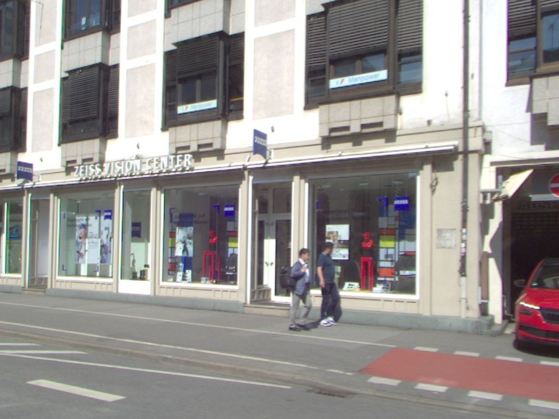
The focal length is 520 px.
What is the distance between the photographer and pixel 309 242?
1285 cm

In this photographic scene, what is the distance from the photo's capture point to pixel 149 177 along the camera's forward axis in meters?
14.7

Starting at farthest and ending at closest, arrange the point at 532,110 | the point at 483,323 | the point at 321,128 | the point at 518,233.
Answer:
1. the point at 518,233
2. the point at 321,128
3. the point at 532,110
4. the point at 483,323

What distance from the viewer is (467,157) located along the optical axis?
1110 centimetres

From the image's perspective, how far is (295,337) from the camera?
32.5 feet

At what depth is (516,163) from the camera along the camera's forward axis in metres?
11.4

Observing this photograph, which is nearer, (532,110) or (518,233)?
(532,110)

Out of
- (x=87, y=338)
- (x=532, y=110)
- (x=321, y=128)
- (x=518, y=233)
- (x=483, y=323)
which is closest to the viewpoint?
(x=87, y=338)

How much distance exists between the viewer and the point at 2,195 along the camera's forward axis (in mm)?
18153

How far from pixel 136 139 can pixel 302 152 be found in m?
5.56

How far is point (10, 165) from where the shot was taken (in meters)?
17.8

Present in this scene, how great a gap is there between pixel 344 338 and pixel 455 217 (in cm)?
350

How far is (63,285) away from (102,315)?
530cm

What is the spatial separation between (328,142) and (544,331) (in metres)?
6.04

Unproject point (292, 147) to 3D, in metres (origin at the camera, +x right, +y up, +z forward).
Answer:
(0.29, 1.46, 13.02)

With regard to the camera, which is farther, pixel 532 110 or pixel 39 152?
pixel 39 152

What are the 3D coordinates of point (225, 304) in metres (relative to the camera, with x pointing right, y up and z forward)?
(-1.40, -2.37, 13.31)

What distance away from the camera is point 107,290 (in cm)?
1547

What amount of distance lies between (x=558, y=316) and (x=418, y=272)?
3.20 meters

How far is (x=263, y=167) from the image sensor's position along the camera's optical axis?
13.0m

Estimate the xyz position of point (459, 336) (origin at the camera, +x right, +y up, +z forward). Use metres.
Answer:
(3.53, -2.42, 10.56)

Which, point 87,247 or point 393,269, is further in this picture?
point 87,247

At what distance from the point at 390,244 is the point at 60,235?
10.7 metres
